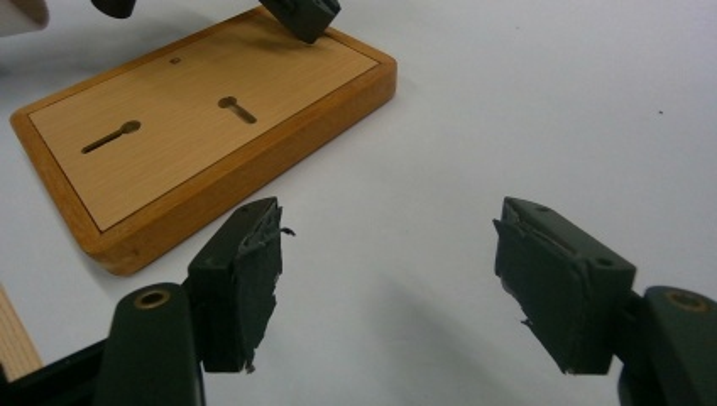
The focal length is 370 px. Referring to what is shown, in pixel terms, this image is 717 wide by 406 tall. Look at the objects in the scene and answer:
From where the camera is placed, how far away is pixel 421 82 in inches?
8.83

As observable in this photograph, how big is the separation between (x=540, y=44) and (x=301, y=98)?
170mm

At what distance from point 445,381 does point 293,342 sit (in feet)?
0.180

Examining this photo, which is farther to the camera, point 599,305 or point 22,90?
point 22,90

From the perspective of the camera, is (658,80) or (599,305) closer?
(599,305)

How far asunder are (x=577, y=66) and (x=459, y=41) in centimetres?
7.6

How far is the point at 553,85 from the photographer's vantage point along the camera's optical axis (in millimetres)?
217

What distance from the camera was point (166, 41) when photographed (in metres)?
0.269

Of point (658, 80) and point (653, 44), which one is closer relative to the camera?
point (658, 80)

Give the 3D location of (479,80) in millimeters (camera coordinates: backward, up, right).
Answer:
(-223, 74, 74)

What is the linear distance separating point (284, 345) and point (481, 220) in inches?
3.79

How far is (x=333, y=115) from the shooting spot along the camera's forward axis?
185 millimetres

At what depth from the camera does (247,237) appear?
0.257 ft

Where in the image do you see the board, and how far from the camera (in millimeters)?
(203,127), 176 millimeters

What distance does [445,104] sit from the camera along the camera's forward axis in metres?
0.211

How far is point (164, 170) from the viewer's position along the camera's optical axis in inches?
6.30

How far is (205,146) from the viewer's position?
0.168m

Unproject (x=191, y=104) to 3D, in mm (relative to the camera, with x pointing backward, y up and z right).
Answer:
(-187, 50, -85)
